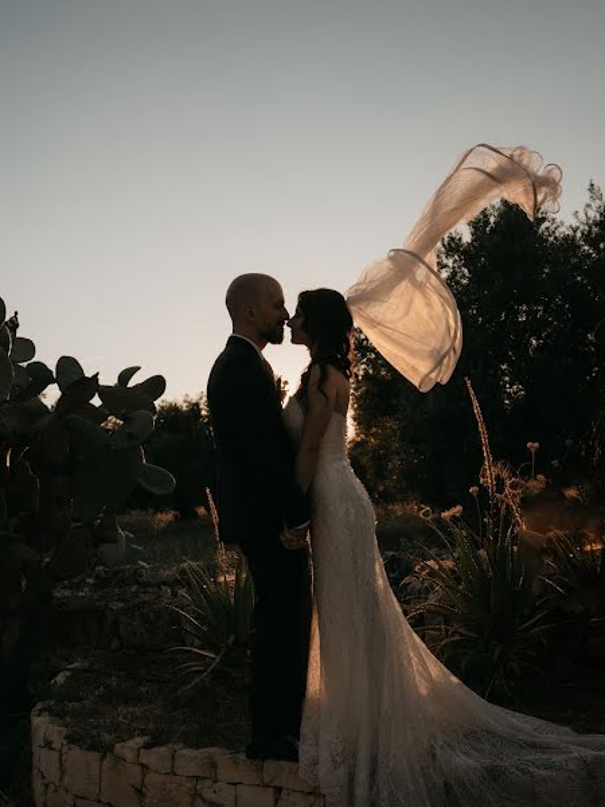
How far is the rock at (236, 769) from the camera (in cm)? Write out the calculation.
Opposite edges: (216, 770), (260, 770)
Actual span ≈ 17.7 cm
Span in pixels = 260 - 216 = 44 px
Focal length ≈ 980 px
Distance from the camera = focal length * actual span / span in pixels = 980 * 17.7 / 44 = 394.2 cm
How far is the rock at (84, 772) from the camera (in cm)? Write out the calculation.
Opposite edges: (81, 748), (81, 797)
Actual span ≈ 21.9 cm
Span in pixels = 797 - 748 = 49 px
Distance from the camera = focal length * actual span / span in pixels = 980 * 21.9 / 49 = 438.0 cm
